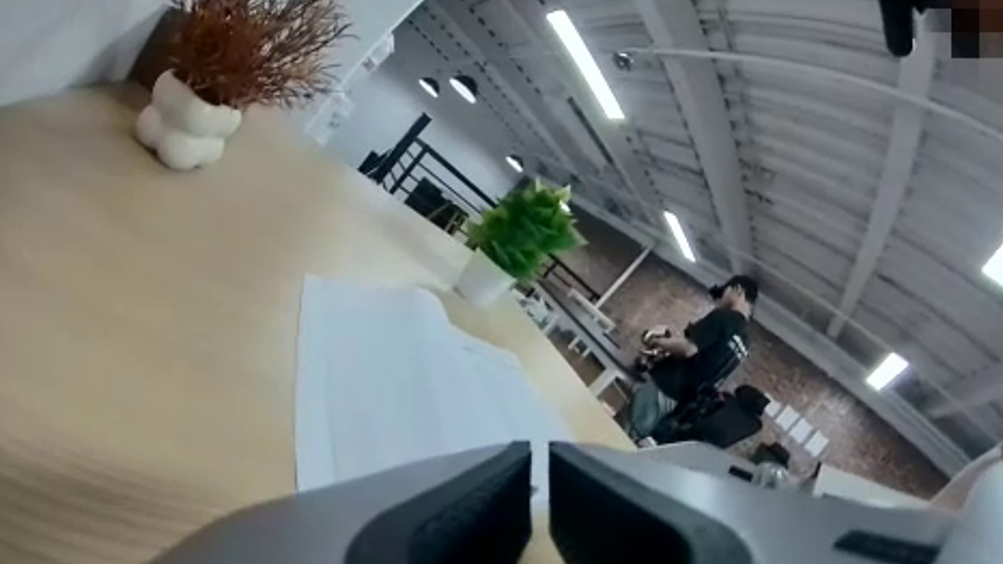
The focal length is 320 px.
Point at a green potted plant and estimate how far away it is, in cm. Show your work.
Pixel: (530, 224)
Opposite edges: (457, 280), (567, 201)
Span in the image = √((567 - 457)² + (280 - 201)²) = 135 px
Actual span ≈ 26.9 cm
Depth = focal length × actual span / span in the image = 320 × 26.9 / 135 = 63.8 cm
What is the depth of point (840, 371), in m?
3.216
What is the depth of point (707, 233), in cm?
406.4
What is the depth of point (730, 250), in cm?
371.7
